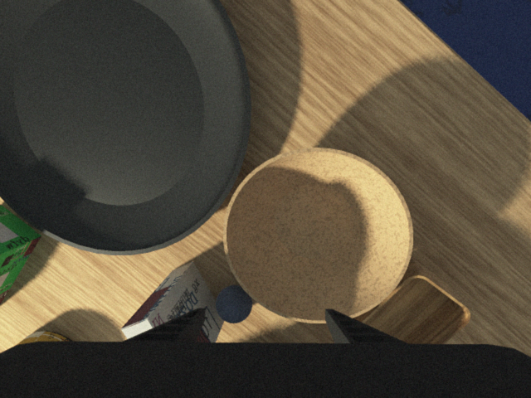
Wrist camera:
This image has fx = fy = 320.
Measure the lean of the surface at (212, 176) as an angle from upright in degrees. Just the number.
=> 68
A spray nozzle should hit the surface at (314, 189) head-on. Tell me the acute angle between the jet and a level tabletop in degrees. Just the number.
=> 90
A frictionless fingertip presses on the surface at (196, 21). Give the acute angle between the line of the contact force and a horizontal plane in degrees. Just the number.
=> 70
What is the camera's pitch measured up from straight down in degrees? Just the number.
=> 17
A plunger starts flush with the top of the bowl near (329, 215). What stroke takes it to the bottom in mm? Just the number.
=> 44
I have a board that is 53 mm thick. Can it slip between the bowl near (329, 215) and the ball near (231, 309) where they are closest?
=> no
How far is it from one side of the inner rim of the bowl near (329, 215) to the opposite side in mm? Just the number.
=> 134
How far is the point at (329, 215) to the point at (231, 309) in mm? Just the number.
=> 119
